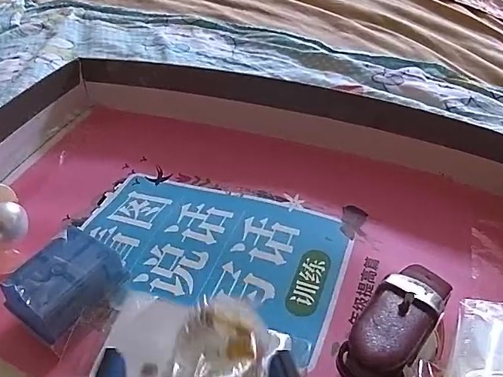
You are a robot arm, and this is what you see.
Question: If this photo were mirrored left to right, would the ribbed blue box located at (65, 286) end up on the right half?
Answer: yes

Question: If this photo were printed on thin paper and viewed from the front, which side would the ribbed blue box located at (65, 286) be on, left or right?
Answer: left

